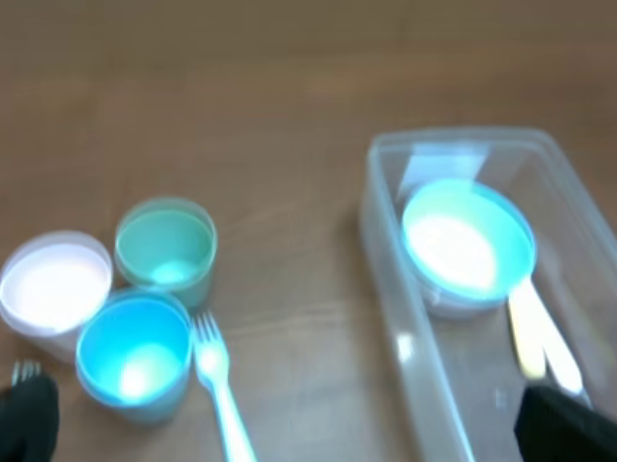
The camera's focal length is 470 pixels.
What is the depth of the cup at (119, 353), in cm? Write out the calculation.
Real span ≈ 8.6 cm
Opposite edges: (77, 348), (190, 362)
Span in pixels = √((190 - 77)² + (362 - 348)²) = 114 px
Distance from the camera = focal length · real span / span in pixels = 470 · 8.6 / 114 = 35.5 cm
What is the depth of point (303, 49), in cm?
62.2
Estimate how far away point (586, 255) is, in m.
0.511
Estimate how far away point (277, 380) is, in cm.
39.6
